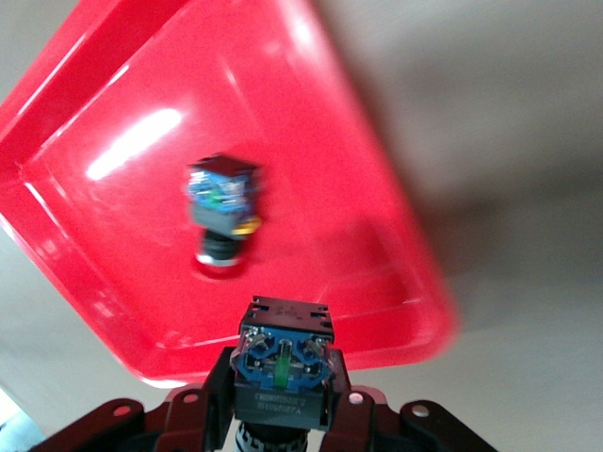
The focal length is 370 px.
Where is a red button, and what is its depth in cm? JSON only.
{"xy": [221, 201], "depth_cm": 21.2}
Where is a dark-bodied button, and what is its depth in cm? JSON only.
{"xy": [283, 363], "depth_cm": 12.5}
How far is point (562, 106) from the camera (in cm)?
16.1
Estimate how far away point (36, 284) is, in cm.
41.3
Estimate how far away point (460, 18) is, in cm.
15.8
